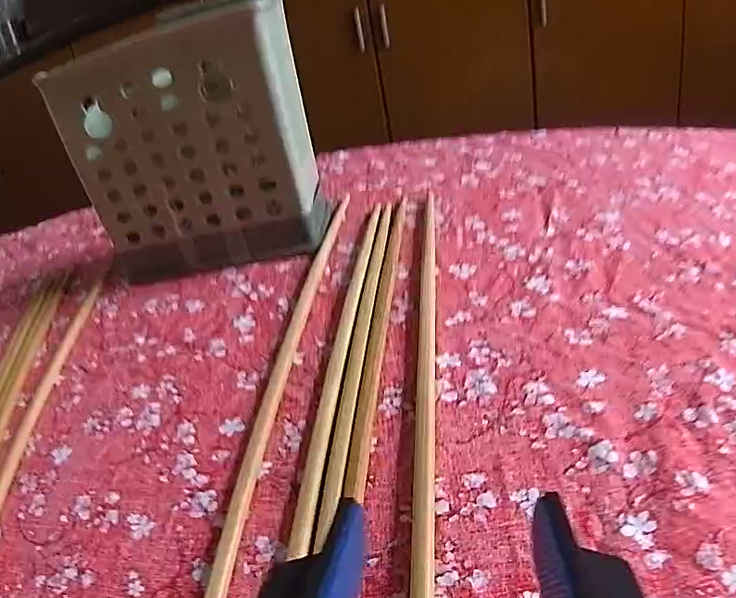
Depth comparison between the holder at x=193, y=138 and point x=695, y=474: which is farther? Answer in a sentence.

The holder at x=193, y=138 is the more distant one.

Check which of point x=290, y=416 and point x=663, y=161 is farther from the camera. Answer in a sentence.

That's point x=663, y=161.

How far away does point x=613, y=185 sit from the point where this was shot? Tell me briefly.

Depth: 336 mm.

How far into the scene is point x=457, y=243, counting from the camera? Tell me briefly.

Estimated at 309 mm.

